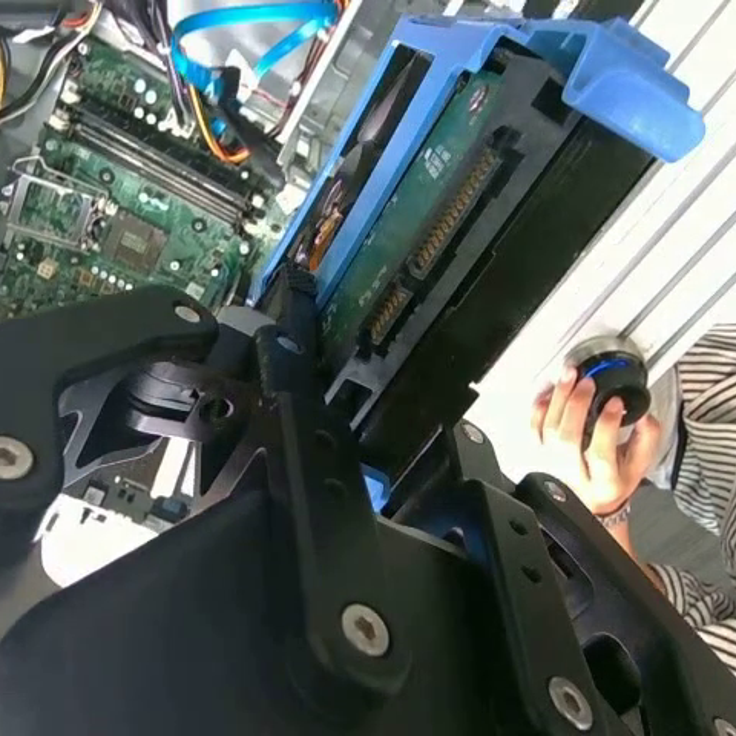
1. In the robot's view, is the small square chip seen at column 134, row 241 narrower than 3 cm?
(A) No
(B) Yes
A
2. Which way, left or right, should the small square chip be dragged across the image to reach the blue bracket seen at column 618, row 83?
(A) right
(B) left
A
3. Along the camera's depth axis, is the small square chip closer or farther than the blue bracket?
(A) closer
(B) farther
B
